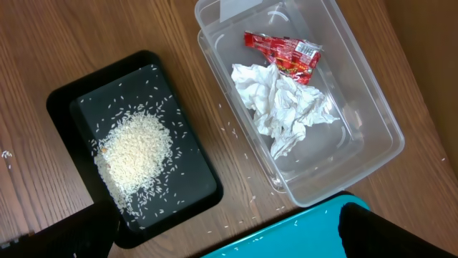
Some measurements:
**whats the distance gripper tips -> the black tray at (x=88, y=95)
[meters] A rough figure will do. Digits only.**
0.39

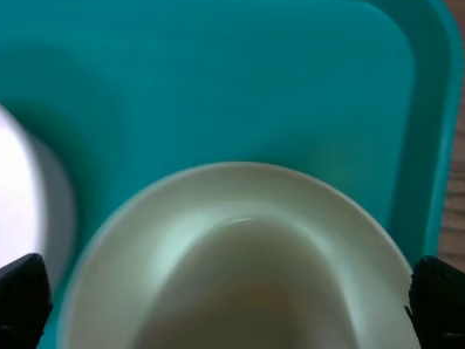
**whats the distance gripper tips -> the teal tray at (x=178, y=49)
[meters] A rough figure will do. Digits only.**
0.13

